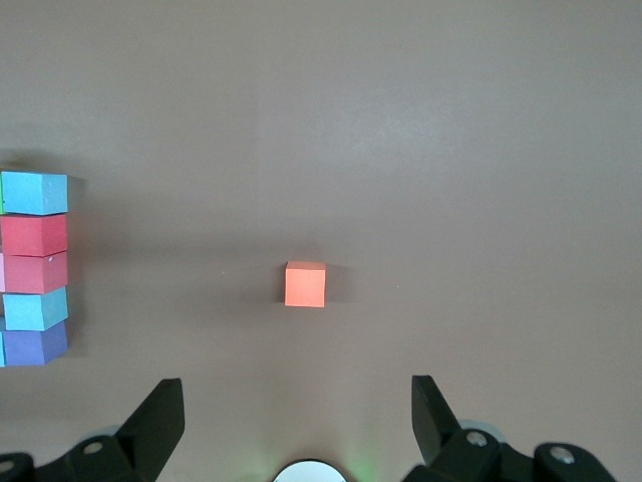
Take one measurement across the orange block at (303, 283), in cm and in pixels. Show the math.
True span ≈ 5.9 cm
Edges: (286, 283), (324, 284)
Span in the image = √((324 - 286)² + (284 - 283)²) = 38 px
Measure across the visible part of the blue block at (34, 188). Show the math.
True span ≈ 6.2 cm
Edges: (33, 214), (35, 172)
Span in the image = √((35 - 33)² + (214 - 172)²) = 42 px
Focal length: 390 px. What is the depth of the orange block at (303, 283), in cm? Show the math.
Distance from the camera = focal length × true span / span in the image = 390 × 5.9 / 38 = 60.6 cm
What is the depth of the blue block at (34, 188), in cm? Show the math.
Distance from the camera = focal length × true span / span in the image = 390 × 6.2 / 42 = 57.6 cm
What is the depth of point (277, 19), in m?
0.595
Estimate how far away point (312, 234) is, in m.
0.651
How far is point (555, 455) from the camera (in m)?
0.095
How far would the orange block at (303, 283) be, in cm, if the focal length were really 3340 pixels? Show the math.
Distance from the camera = focal length × true span / span in the image = 3340 × 5.9 / 38 = 518.6 cm
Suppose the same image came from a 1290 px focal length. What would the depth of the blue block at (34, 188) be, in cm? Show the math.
Distance from the camera = focal length × true span / span in the image = 1290 × 6.2 / 42 = 190.4 cm
